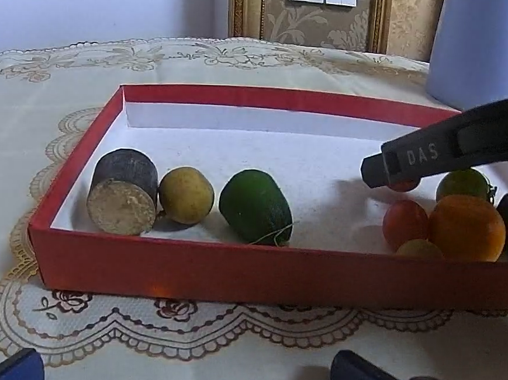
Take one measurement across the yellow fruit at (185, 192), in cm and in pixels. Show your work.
Real size: about 2.8 cm
Edges: (177, 167), (196, 223)
Size in the image = sqrt((196 - 177)^2 + (223 - 167)^2) = 59 px
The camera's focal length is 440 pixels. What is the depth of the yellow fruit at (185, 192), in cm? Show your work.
Distance from the camera = focal length * real size / size in the image = 440 * 2.8 / 59 = 20.9 cm
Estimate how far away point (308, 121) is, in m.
0.303
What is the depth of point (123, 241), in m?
0.163
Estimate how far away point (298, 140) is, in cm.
29.8
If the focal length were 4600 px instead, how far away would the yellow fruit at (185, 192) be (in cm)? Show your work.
Distance from the camera = focal length * real size / size in the image = 4600 * 2.8 / 59 = 218.3 cm
